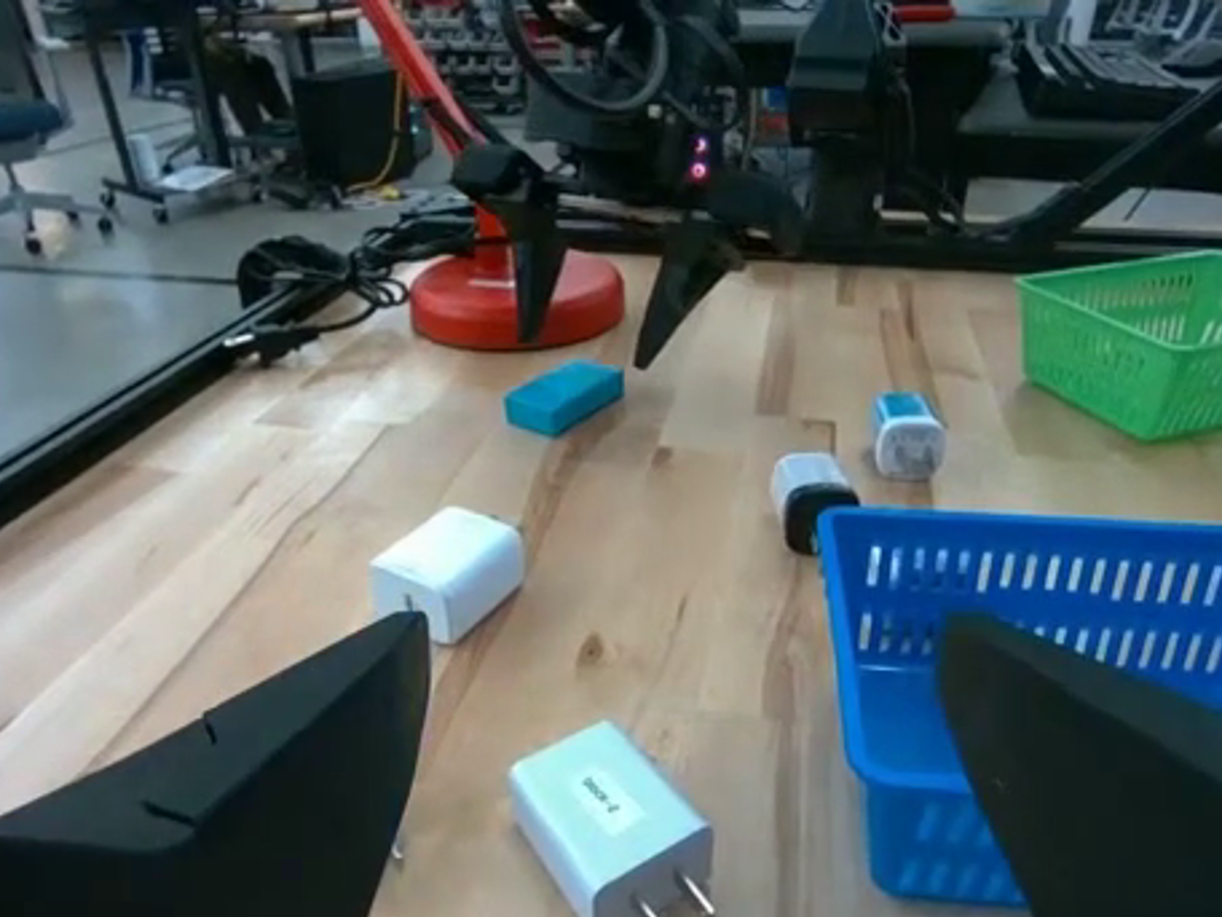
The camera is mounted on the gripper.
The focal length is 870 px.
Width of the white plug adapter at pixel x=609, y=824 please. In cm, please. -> 4.0
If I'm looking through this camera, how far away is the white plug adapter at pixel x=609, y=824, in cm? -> 21.7
